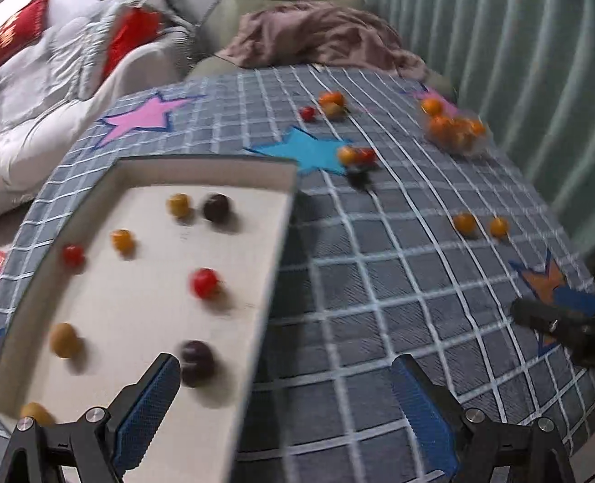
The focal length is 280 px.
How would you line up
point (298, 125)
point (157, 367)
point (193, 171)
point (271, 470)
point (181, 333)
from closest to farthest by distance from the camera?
point (157, 367) < point (271, 470) < point (181, 333) < point (193, 171) < point (298, 125)

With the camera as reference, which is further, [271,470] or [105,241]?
[105,241]

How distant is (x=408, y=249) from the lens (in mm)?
232

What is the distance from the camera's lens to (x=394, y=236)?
0.241 metres

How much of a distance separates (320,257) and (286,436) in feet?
0.441

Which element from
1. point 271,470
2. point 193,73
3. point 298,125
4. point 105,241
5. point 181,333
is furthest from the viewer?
point 193,73

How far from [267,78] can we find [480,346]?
1.904ft

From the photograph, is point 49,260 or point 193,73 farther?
point 193,73

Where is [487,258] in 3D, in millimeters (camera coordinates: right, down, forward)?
(187, 11, 231)

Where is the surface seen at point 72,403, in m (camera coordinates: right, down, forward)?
(-0.163, 0.110, 0.127)

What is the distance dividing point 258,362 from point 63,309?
0.590 feet

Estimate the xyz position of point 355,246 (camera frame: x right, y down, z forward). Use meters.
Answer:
(0.048, 0.003, 0.231)

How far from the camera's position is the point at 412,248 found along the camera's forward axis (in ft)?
0.764

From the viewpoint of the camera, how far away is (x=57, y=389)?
131mm

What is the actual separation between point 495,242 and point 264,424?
0.277 meters

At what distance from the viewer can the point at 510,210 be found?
288 millimetres

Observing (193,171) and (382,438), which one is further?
(193,171)

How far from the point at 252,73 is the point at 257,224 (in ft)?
1.584

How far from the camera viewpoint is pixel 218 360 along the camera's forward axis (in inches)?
6.38

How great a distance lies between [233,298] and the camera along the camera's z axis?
0.192 m

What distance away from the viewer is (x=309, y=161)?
0.308 metres

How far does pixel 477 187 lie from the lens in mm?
309

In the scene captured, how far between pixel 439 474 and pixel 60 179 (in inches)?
21.55
